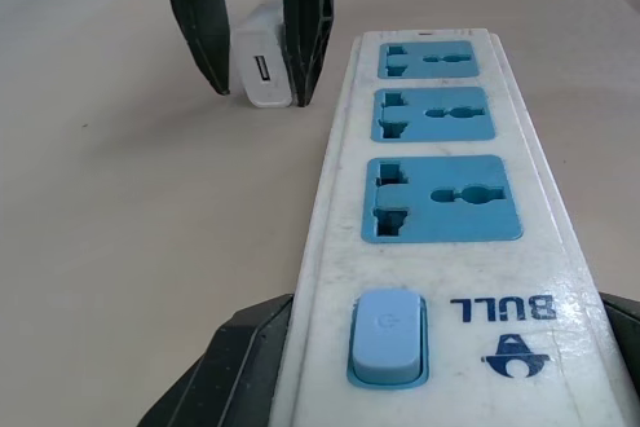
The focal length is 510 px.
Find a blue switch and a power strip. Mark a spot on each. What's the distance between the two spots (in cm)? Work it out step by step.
Blue switch: at (387, 357), depth ≈ 7.7 cm
Power strip: at (457, 390), depth ≈ 7.6 cm
Gap in the image plane ≈ 1.1 cm
Depth gap = 7.7 − 7.6 = 0.1 cm
Total distance = √(gap in the image plane² + depth gap²) = √(1.1² + 0.1²) = 1.1 cm
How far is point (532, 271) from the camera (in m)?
0.093
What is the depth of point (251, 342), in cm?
7.7
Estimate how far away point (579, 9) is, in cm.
28.6
